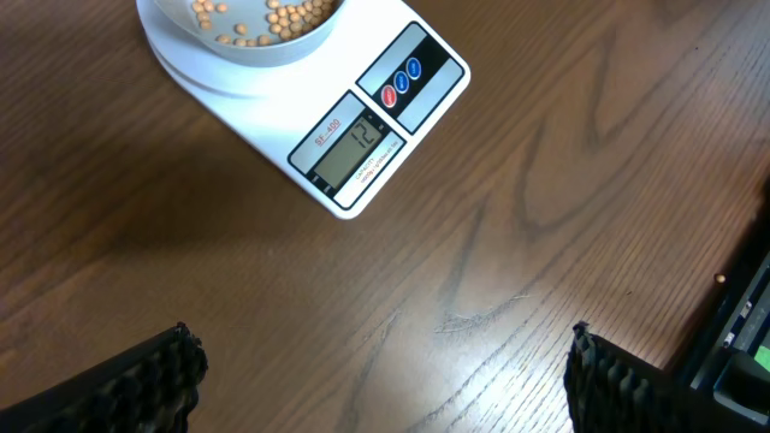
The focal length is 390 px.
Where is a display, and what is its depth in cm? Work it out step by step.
Pixel: (354, 146)
Endpoints: (324, 180), (372, 126)
Apparent span = √((372 - 324)² + (180 - 126)²) = 72 px
Actual span ≈ 5.1 cm
Distance from the camera = focal length · actual span / apparent span = 390 · 5.1 / 72 = 27.6 cm
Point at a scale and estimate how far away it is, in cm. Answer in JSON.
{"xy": [335, 113], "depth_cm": 27.1}
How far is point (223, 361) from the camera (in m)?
0.264
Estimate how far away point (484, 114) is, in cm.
31.0
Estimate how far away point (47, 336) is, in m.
0.250
